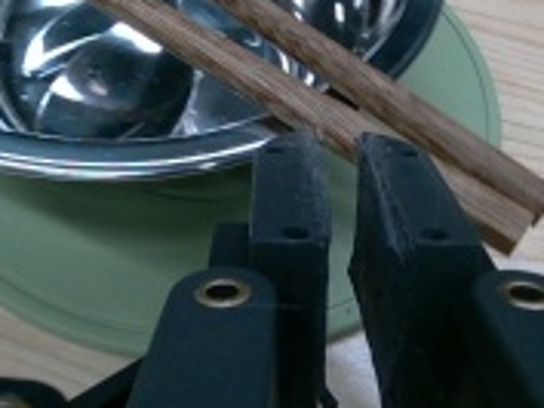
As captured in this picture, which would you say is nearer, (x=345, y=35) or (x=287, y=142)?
(x=287, y=142)

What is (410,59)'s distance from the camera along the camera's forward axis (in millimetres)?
110

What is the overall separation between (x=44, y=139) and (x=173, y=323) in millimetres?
57

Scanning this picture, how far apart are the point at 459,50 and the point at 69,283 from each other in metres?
0.13

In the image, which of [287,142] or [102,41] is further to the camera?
[102,41]

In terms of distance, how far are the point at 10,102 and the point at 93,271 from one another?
0.154ft

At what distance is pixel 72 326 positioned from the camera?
0.14 meters

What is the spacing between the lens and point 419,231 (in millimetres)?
78

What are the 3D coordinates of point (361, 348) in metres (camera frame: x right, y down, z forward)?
(0.020, 0.031, 0.148)

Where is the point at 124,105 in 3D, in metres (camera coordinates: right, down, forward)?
(-0.036, -0.024, 0.164)

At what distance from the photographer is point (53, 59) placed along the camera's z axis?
0.17m

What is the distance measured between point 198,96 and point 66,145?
59 millimetres

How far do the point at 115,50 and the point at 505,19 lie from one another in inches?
4.89

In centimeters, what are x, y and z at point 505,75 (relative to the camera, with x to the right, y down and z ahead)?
(7.0, -3.9, 19.8)

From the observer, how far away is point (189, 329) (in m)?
0.07

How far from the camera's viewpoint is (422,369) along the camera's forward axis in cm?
8.0

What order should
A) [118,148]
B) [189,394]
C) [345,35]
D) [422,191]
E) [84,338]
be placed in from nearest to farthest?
[189,394], [422,191], [118,148], [84,338], [345,35]

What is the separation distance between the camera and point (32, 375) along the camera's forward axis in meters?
0.14

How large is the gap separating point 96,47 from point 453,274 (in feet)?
0.41

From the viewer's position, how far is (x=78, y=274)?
149 mm

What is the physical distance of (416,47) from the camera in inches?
4.46

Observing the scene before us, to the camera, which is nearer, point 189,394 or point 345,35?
point 189,394

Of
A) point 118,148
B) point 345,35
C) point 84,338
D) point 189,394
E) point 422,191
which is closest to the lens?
point 189,394
